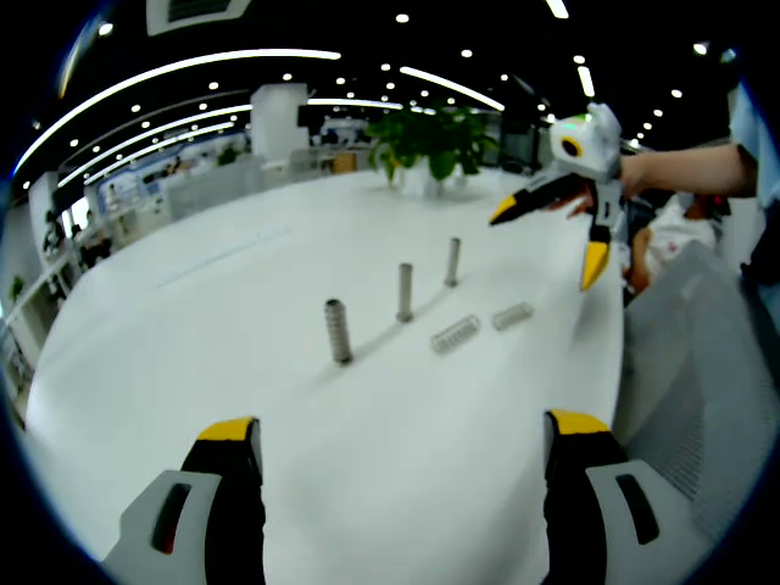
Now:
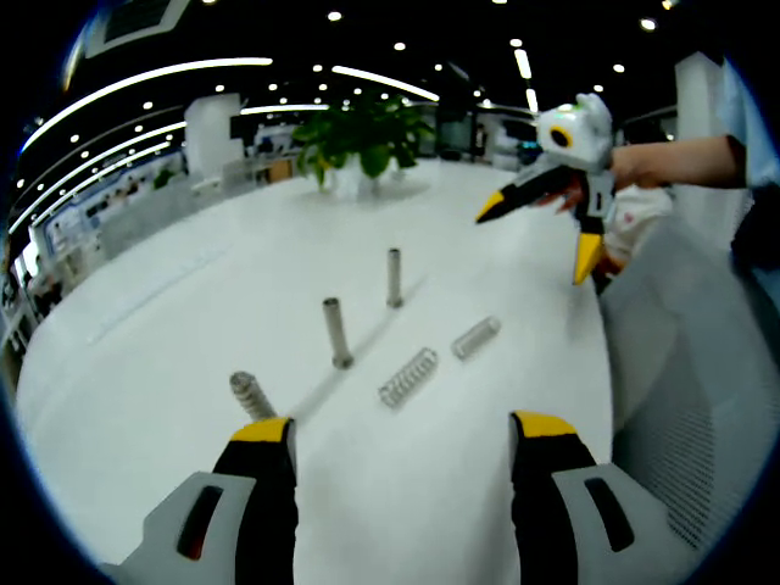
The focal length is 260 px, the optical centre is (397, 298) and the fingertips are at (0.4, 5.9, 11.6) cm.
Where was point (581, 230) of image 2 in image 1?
[590, 238]
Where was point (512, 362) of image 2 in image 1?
[540, 342]
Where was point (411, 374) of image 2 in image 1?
[458, 332]
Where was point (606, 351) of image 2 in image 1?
[621, 351]
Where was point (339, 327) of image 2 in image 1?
[409, 286]
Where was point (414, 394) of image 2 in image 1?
[458, 347]
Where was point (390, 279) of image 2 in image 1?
[449, 263]
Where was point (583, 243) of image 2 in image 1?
[590, 250]
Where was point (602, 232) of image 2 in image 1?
[609, 241]
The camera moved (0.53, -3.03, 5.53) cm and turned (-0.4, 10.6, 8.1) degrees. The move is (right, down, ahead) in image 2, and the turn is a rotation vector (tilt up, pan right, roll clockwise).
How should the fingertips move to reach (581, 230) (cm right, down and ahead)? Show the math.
Match in image 1: (590, 238)
Lens distortion: too large to triangulate
Depth by eye ~ 19.1 cm
Right of the camera ~ 17.1 cm
Down from the camera ~ -6.3 cm
Offset = (right, down, depth) - fingertips = (17.1, -6.3, 19.1) - (0.4, 5.9, 11.6) = (16.7, -12.2, 7.5) cm
Would the fingertips close on that exact spot? no
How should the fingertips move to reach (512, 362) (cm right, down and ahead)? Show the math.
Match in image 1: (540, 342)
Lens distortion: too large to triangulate
Depth by eye ~ 19.2 cm
Right of the camera ~ 9.3 cm
Down from the camera ~ 5.2 cm
Offset = (right, down, depth) - fingertips = (9.3, 5.2, 19.2) - (0.4, 5.9, 11.6) = (8.9, -0.7, 7.6) cm
Would the fingertips close on that exact spot? no
